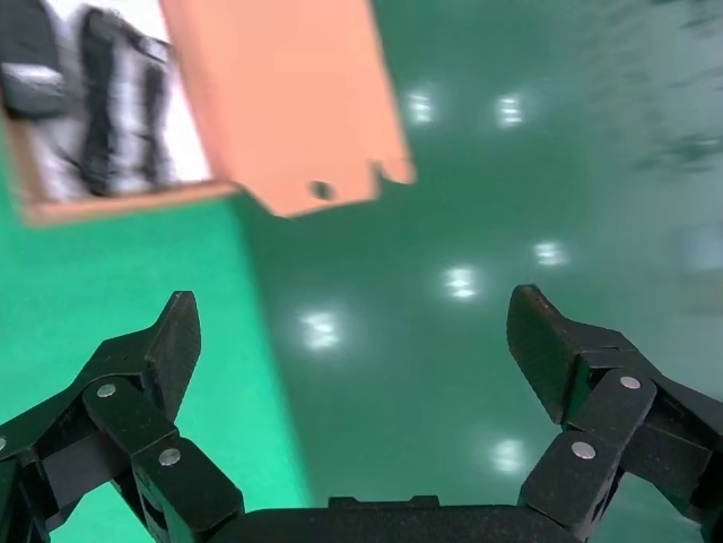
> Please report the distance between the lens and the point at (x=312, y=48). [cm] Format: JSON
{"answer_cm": 59.3}
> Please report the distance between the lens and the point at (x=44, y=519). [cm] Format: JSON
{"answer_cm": 8.5}
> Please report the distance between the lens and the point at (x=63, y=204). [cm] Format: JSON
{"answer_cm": 41.1}
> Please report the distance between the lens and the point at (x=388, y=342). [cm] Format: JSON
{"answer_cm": 68.7}
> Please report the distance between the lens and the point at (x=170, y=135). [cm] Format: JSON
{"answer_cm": 48.7}
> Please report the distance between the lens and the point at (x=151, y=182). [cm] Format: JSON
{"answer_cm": 46.8}
